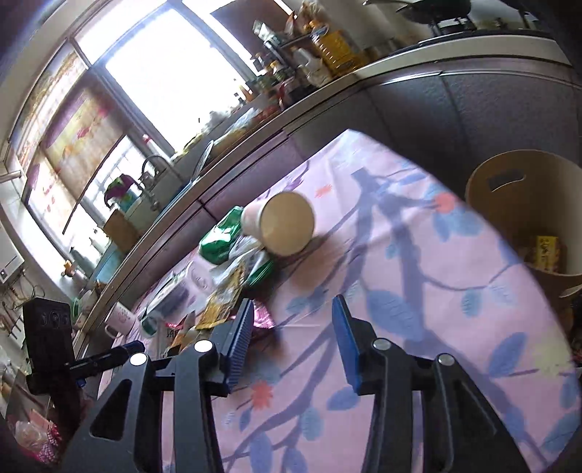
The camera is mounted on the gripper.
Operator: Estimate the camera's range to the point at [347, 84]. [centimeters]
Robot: approx. 64.2 cm
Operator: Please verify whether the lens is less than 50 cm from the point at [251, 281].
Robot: yep
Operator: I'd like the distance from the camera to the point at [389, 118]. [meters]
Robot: approx. 0.694 m
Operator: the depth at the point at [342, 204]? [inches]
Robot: approx. 11.1 in
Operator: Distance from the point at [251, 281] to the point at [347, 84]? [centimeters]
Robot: approx. 79.4 cm
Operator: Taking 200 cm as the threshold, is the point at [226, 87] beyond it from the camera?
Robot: nope
